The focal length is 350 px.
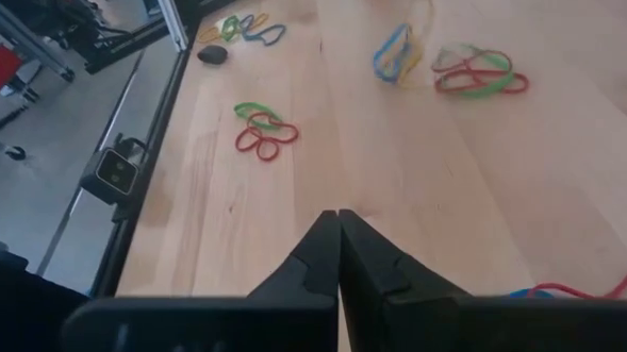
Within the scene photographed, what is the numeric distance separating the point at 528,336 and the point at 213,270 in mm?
273

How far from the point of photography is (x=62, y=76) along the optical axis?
3721 mm

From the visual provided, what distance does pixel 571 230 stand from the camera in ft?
0.651

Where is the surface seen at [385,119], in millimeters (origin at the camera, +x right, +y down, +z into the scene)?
(64, -50, 307)

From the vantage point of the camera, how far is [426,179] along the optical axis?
0.836 feet

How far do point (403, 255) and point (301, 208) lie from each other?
212 mm

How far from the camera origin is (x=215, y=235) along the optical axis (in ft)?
0.997

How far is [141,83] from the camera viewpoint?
2.751 m

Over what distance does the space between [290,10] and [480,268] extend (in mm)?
469

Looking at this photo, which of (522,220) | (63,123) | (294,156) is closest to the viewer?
(522,220)

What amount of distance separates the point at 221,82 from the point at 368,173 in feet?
0.944

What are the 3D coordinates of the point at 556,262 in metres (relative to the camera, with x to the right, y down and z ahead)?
(0.132, 0.047, 0.192)

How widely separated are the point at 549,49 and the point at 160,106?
1.538 ft

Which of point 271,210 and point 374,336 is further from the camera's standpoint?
point 271,210

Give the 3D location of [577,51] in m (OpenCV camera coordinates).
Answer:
(0.203, -0.096, 0.270)

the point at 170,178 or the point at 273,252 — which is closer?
the point at 273,252

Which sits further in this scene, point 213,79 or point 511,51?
point 213,79

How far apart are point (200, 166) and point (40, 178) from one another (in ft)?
9.439

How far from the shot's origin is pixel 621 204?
0.645 ft

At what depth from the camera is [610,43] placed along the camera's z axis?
0.264 meters

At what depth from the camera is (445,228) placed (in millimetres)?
227

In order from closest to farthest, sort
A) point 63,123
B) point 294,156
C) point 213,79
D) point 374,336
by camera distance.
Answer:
1. point 374,336
2. point 294,156
3. point 213,79
4. point 63,123

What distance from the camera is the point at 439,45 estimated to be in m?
0.339
